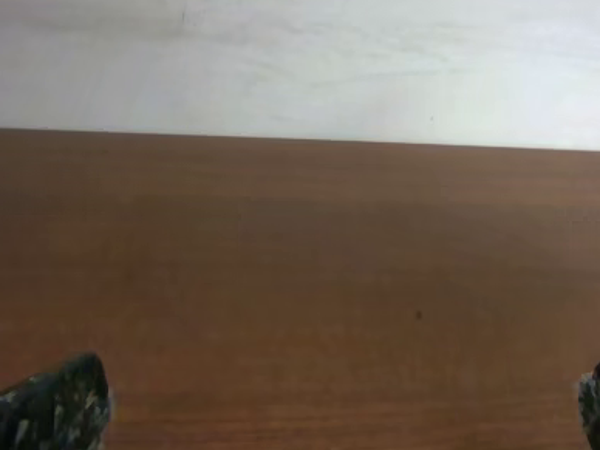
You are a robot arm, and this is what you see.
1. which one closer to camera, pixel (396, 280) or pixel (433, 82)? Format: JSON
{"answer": "pixel (396, 280)"}
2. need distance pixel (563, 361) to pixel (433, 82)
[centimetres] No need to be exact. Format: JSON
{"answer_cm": 37}
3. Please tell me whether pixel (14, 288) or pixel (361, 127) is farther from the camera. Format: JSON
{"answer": "pixel (361, 127)"}
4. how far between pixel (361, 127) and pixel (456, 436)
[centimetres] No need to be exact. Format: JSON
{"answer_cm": 41}
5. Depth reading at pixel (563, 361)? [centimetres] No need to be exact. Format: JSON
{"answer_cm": 32}
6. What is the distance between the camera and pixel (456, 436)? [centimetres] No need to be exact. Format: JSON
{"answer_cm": 27}
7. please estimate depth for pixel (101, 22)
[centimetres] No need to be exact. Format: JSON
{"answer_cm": 57}
